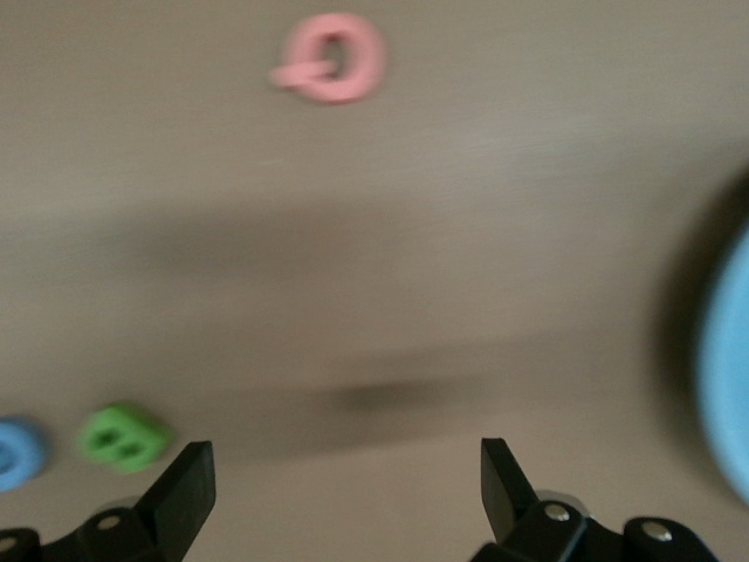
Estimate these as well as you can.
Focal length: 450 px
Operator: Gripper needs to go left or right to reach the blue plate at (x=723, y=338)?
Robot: right
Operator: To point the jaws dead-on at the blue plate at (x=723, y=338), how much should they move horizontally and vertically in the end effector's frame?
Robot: right by 15.4 cm, up by 3.4 cm
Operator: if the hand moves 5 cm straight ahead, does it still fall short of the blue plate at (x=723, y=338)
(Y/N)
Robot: N
